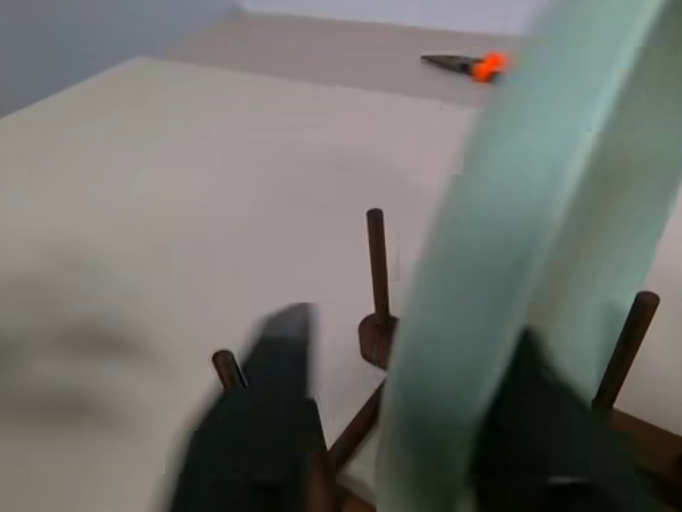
**distance camera the surface at <101, 78>
Answer in cm. Just the number.**
69.3

**Report the depth value at the surface at <546, 36>. Answer in cm. Just the number.**
7.5

**the surface at <621, 243> vs the surface at <430, 306>, which is further away**
surface at <621, 243>

**Can you tell if the surface at <674, 328> is closer to the camera than the surface at <312, 19>? (Y/N)**
Y.

**Distance of the surface at <101, 78> relative to the surface at <430, 306>? Answer in cm. Just the number.**
74.2

